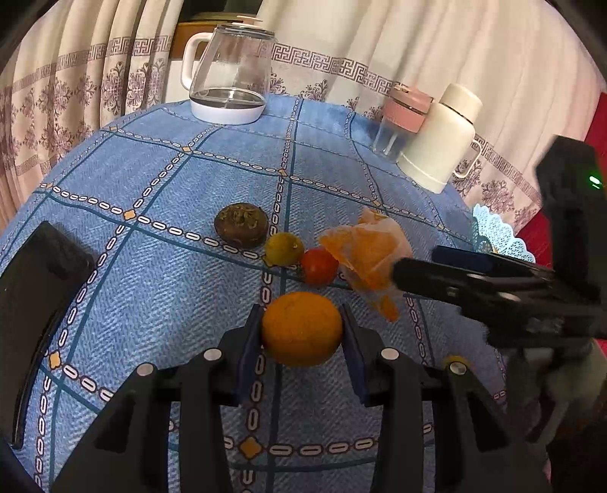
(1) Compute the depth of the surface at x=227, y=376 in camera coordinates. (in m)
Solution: It's about 0.067 m away.
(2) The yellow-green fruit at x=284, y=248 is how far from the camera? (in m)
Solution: Around 0.164 m.
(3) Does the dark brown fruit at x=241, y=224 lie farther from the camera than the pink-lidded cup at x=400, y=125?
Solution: no
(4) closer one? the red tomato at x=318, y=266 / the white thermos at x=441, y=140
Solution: Looks like the red tomato.
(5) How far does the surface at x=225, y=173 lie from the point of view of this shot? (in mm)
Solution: Maybe 234 mm.
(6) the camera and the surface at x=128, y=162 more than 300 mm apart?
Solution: no
